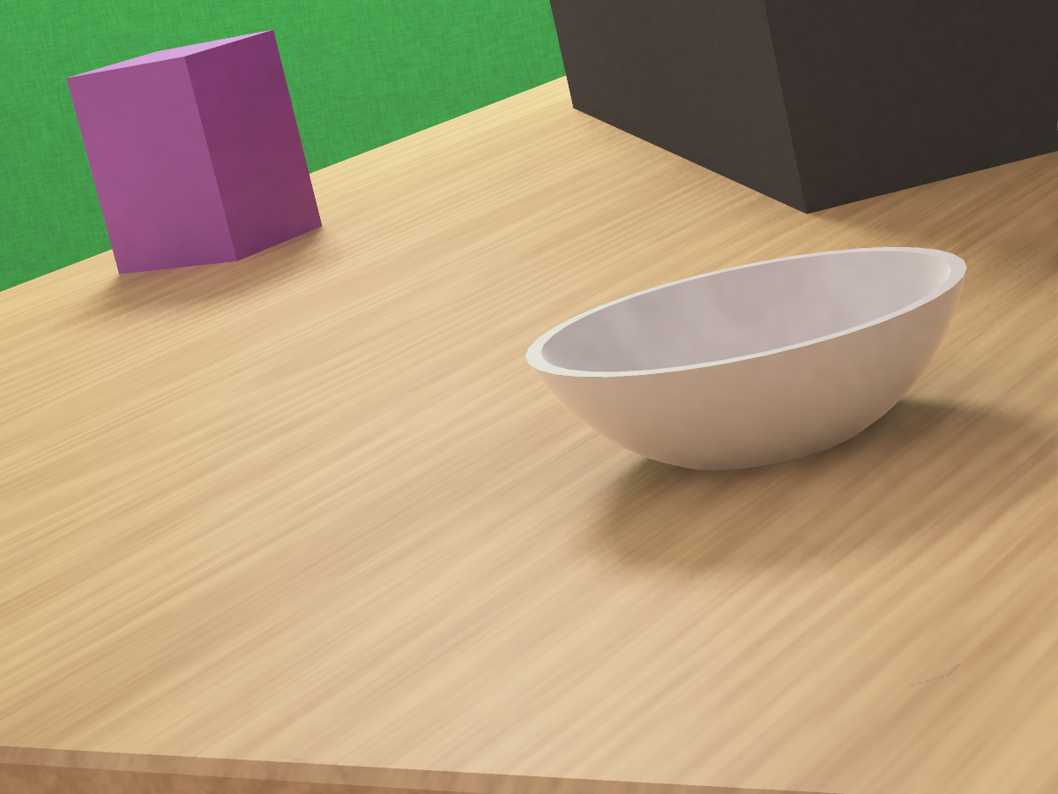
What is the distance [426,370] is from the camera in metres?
0.59

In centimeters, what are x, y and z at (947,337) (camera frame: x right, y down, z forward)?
(8.9, -1.3, 50.5)

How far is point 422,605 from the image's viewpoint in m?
0.41

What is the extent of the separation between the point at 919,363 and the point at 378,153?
2.170 feet

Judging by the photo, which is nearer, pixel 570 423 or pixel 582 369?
pixel 582 369

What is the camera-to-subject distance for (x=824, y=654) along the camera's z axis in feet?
1.12

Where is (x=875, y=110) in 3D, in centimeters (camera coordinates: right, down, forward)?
(9.9, -8.2, 68.1)

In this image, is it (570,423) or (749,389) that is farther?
(570,423)

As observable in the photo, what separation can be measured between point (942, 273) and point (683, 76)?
1.195ft

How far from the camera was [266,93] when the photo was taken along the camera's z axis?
2.830 ft

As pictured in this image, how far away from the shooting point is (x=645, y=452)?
44.2 centimetres

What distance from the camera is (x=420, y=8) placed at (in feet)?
10.18

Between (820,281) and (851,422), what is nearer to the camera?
(851,422)

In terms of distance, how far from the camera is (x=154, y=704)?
387 mm

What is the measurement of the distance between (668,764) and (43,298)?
0.59 meters

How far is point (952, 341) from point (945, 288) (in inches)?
2.75

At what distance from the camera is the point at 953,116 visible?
0.68 metres
